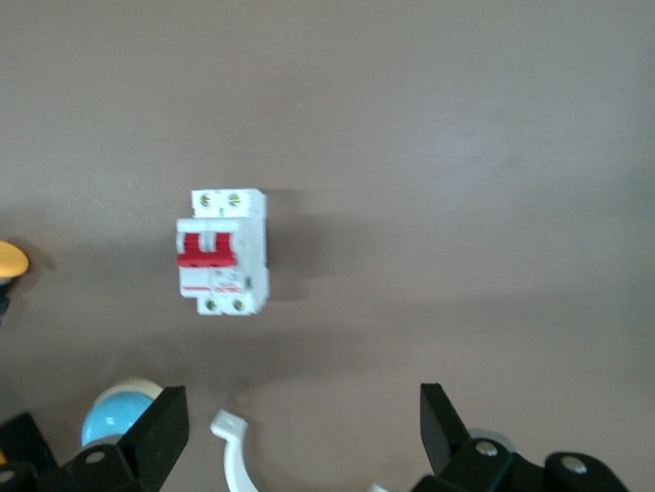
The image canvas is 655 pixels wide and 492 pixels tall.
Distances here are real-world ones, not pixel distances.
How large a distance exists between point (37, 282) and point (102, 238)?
6.5 centimetres

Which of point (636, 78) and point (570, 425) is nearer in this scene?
point (636, 78)

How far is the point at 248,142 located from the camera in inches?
10.82

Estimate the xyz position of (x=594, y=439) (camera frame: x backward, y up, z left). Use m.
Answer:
(-0.283, -0.138, -0.190)

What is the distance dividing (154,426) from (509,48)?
28.5cm

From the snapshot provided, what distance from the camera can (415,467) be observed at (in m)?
0.295

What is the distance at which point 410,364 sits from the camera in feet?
0.938

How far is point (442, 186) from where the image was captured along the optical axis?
0.883 ft

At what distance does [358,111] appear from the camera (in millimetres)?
267

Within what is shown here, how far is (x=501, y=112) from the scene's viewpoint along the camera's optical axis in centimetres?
26.1

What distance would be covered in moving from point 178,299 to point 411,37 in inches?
9.64

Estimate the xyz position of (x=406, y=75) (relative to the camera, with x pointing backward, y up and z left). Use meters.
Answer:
(-0.262, 0.114, -0.051)

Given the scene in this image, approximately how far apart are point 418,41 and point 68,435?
1.291ft

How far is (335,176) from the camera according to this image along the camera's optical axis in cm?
27.4

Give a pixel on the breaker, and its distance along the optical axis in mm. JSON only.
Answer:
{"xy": [222, 253], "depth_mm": 217}

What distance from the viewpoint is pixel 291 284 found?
0.936ft

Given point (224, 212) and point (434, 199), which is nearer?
point (224, 212)
